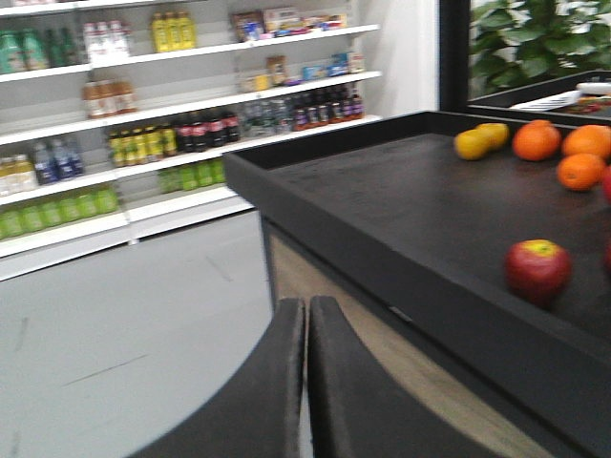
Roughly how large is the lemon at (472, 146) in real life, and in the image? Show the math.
Real size ≈ 7.7 cm
Opposite edges: (472, 130), (472, 159)
Apparent size = 159 − 130 = 29 px
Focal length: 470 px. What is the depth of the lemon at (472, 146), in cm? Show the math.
Distance from the camera = focal length × real size ÷ apparent size = 470 × 7.7 ÷ 29 = 124.8 cm
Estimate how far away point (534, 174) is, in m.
1.067
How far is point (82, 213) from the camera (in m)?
2.846
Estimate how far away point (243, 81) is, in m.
3.158
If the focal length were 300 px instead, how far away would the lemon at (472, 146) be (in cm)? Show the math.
Distance from the camera = focal length × real size ÷ apparent size = 300 × 7.7 ÷ 29 = 79.7 cm
